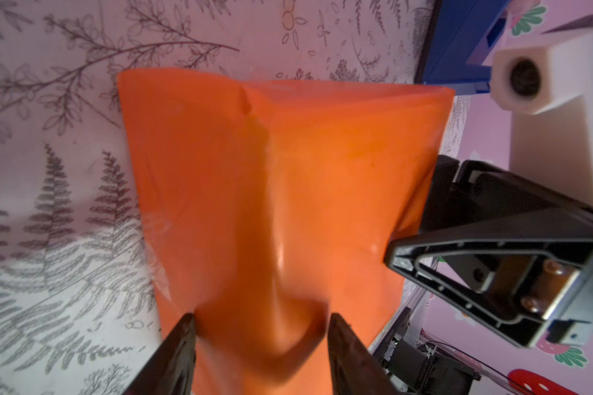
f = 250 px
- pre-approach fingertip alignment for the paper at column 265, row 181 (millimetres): left: 0 and up: 60
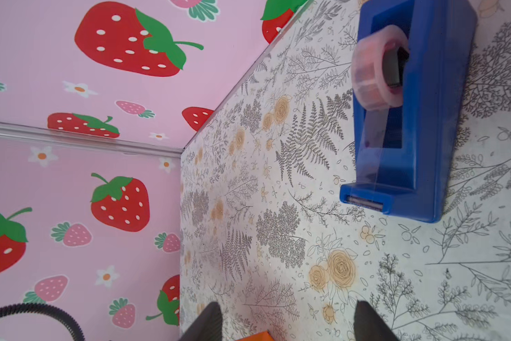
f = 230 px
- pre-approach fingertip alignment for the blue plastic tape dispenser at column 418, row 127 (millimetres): right: 84 and up: 53
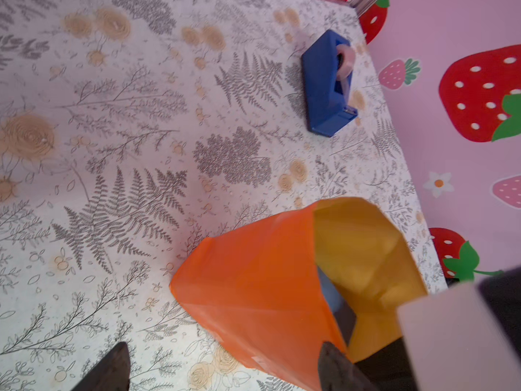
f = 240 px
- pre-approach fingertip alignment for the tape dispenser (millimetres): right: 170 and up: 82
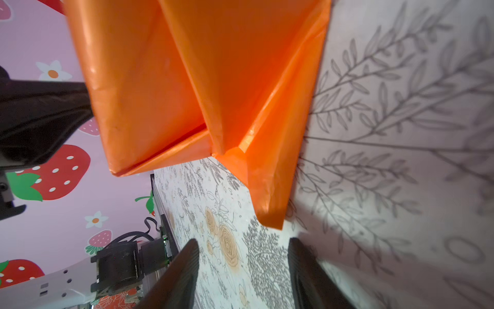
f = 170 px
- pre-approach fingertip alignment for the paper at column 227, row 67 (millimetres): left: 7 and up: 85
